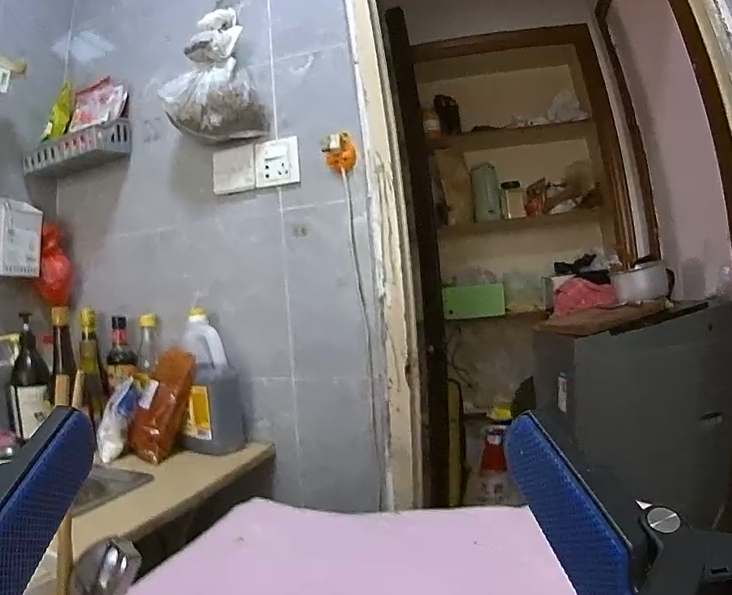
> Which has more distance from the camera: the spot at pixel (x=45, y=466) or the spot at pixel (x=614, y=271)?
the spot at pixel (x=614, y=271)
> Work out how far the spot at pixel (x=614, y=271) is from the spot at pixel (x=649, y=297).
15.0cm
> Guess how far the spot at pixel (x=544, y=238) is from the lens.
203.7cm
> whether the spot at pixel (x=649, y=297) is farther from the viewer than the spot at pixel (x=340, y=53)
yes
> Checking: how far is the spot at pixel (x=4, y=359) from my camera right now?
81.9cm
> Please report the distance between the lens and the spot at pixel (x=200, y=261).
90.4cm
